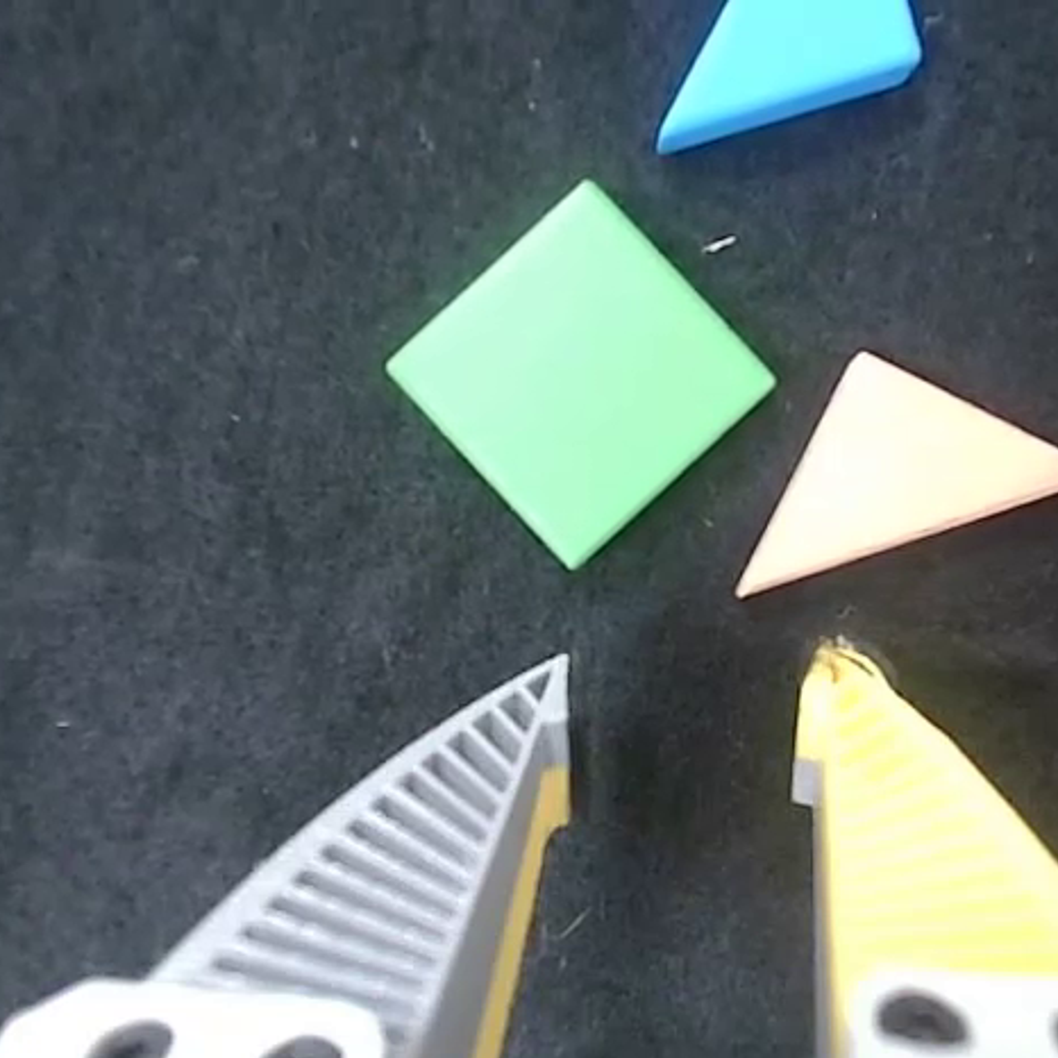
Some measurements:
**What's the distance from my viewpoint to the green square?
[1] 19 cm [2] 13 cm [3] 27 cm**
2

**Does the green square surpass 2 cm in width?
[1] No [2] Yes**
2

